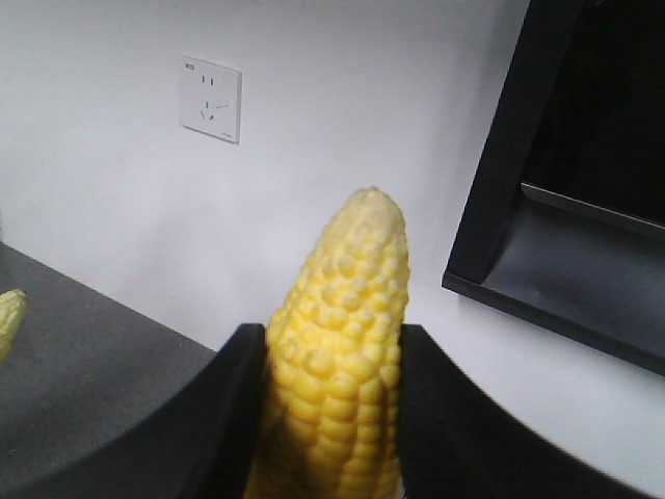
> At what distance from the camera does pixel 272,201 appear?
Approximately 65.8 centimeters
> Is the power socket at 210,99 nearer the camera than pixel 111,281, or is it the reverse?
The power socket at 210,99
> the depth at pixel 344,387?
Approximately 9.4 centimeters
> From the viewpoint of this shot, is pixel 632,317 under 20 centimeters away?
No
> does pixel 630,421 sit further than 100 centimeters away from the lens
No
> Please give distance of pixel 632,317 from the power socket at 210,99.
Approximately 51.1 centimeters
